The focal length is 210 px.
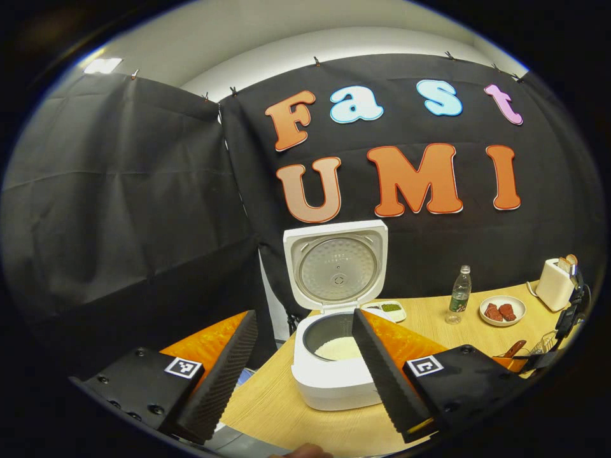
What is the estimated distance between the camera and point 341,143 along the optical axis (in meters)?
0.764

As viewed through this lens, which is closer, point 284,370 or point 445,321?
point 284,370

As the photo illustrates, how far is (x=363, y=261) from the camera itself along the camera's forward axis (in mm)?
463

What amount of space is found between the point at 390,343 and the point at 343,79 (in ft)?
3.416

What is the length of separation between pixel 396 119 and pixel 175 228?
0.951m

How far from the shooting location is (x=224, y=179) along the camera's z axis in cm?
95.0

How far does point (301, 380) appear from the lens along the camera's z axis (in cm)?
23.8

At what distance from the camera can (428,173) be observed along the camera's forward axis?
628 millimetres

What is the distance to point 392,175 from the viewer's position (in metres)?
0.695

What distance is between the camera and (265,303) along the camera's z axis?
112.0cm

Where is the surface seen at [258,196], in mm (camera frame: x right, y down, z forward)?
(-244, -191, 1032)

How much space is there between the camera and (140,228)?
482mm

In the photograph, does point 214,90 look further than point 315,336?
Yes

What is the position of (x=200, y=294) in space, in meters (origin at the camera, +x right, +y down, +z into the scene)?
(-0.394, 0.283, 0.660)

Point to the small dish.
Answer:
[386, 310]

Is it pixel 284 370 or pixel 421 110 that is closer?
pixel 284 370

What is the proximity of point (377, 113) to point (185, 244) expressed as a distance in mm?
938

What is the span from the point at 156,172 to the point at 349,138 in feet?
2.513
